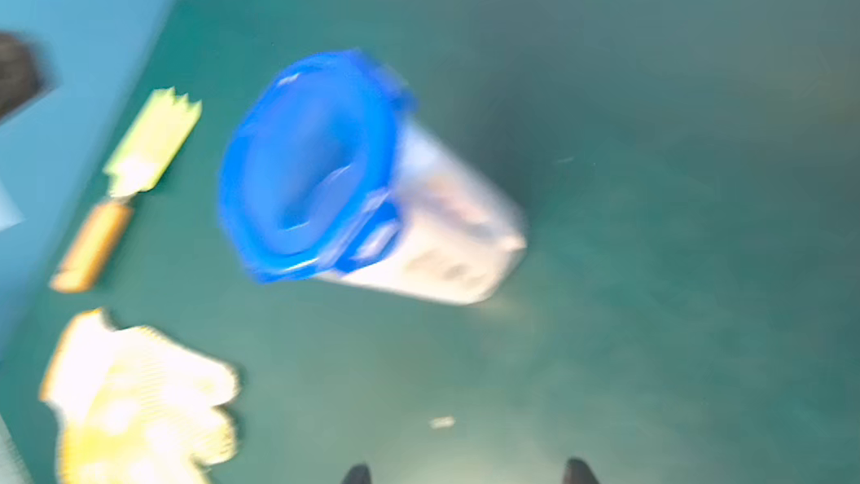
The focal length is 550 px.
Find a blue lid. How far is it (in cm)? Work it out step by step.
Location: (309, 155)
Edge pixels: (300, 277), (326, 53)
Size in the image = √((326 − 300)² + (277 − 53)²) = 226 px
Physical size ≈ 8.5 cm
Distance from the camera = focal length × physical size / size in the image = 550 × 8.5 / 226 = 20.7 cm
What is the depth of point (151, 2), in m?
0.62
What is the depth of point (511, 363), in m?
0.30
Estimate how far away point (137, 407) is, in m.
0.44
